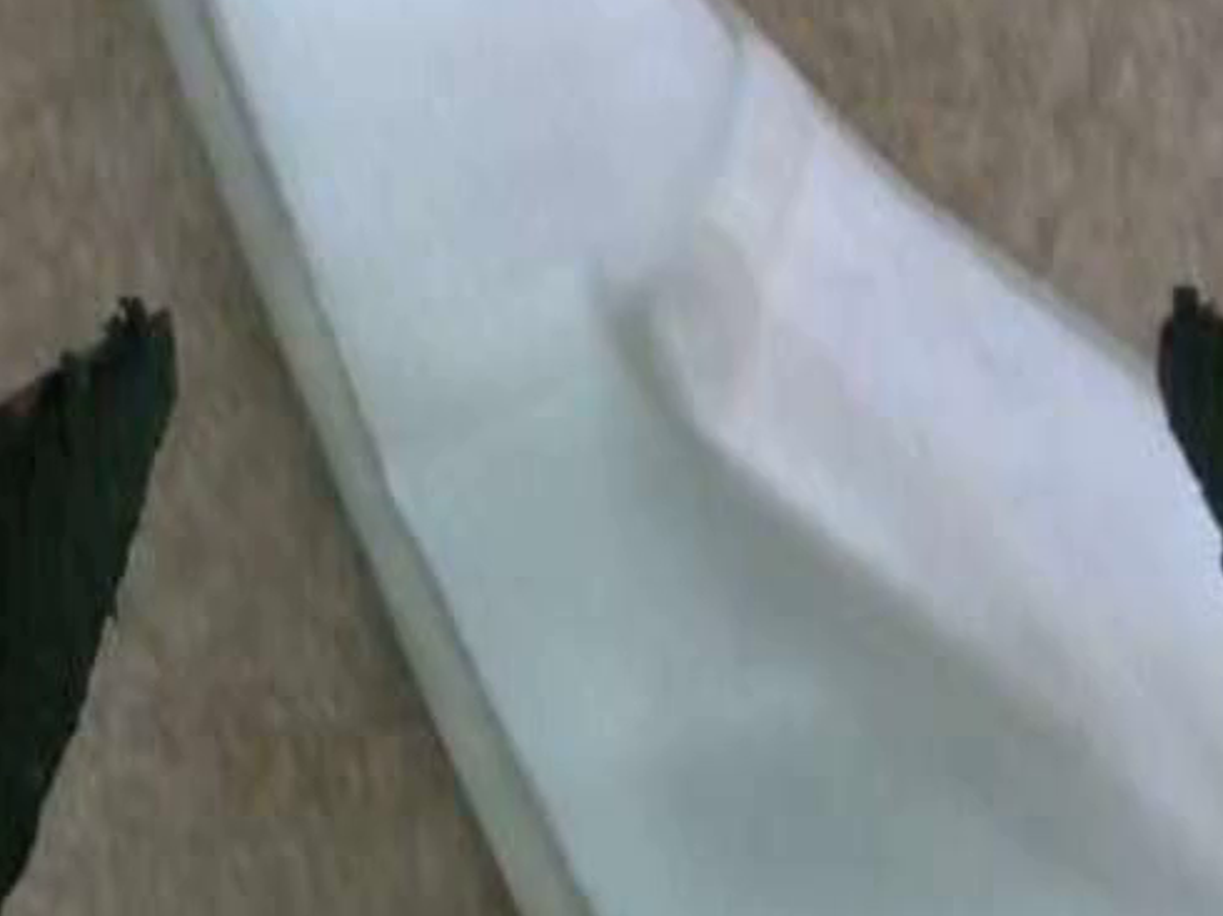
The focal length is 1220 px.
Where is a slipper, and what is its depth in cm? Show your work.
Position in the image: (675, 507)
Edges: (433, 712), (1072, 312)
Size in pixels = sqrt((1072 - 433)**2 + (712 - 312)**2) = 754 px
True size ~ 10.4 cm
Depth = focal length * true size / size in pixels = 1220 * 10.4 / 754 = 16.8 cm
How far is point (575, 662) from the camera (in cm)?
15.2
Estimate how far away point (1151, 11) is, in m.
0.230
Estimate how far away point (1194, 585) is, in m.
0.153
